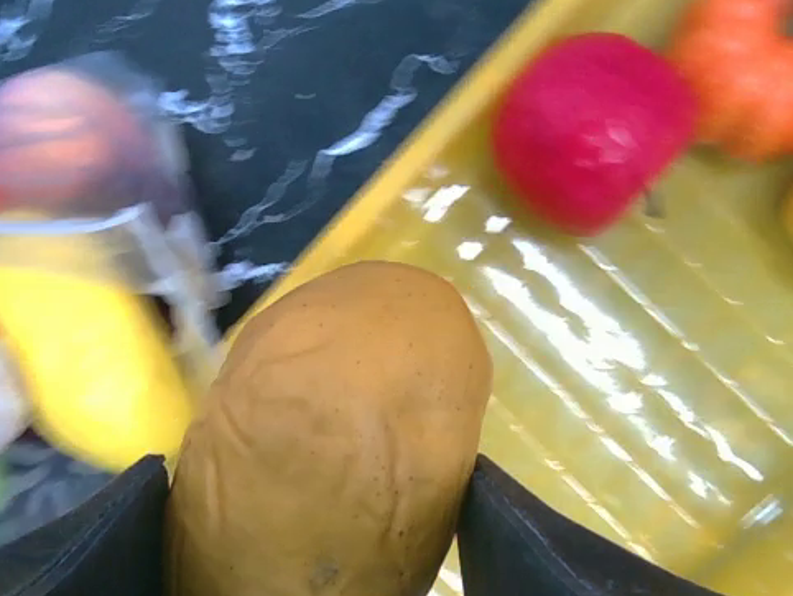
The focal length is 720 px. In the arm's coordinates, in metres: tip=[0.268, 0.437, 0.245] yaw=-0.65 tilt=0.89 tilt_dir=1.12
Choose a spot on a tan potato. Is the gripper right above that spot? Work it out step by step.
Tan potato: pixel (324, 468)
Where the gripper would land: (408, 405)
Error right in the image ≈ 0.018 m (as if seen from straight overhead; perspective puts the point's pixel left of the landing spot)
Error up in the image ≈ 0.003 m
Image right, in the arm's axes = (cos(yaw), sin(yaw)) = (cos(-0.65), sin(-0.65)) = (0.796, -0.605)
Image up, in the arm's axes = (-sin(yaw), cos(yaw)) = (0.605, 0.796)
Move = error right * image right + error up * image up = 0.018 * (0.796, -0.605) + 0.003 * (0.605, 0.796) = (0.016, -0.009) m
New position = tip + move = (0.268, 0.437) + (0.016, -0.009) = (0.284, 0.428) m
Distance to move = sqrt(0.016^2 + (-0.009)^2) = 0.018 m
Lined up (within 0.02 m)? 0.018 < 0.02, so yes
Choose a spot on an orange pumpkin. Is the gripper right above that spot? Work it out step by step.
Orange pumpkin: pixel (785, 48)
Where the gripper would land: (408, 405)
Error right in the image ≈ 0.152 m
Error up in the image ≈ 0.140 m
Image right, in the arm's axes = (cos(yaw), sin(yaw)) = (cos(-0.65), sin(-0.65)) = (0.796, -0.605)
Image up, in the arm's axes = (-sin(yaw), cos(yaw)) = (0.605, 0.796)
Move = error right * image right + error up * image up = 0.152 * (0.796, -0.605) + 0.140 * (0.605, 0.796) = (0.206, 0.019) m
New position = tip + move = (0.268, 0.437) + (0.206, 0.019) = (0.474, 0.456) m
Distance to move = sqrt(0.206^2 + 0.019^2) = 0.207 m
Lined up (within 0.02 m)? 0.207 >= 0.02, so no
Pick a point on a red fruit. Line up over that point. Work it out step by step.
Red fruit: pixel (591, 130)
Where the gripper would land: (408, 405)
Error right in the image ≈ 0.080 m
Error up in the image ≈ 0.108 m
Image right, in the arm's axes = (cos(yaw), sin(yaw)) = (cos(-0.65), sin(-0.65)) = (0.796, -0.605)
Image up, in the arm's axes = (-sin(yaw), cos(yaw)) = (0.605, 0.796)
Move = error right * image right + error up * image up = 0.080 * (0.796, -0.605) + 0.108 * (0.605, 0.796) = (0.129, 0.038) m
New position = tip + move = (0.268, 0.437) + (0.129, 0.038) = (0.397, 0.475) m
Distance to move = sqrt(0.129^2 + 0.038^2) = 0.134 m
Already lined up (within 0.02 m)? 0.134 >= 0.02, so no
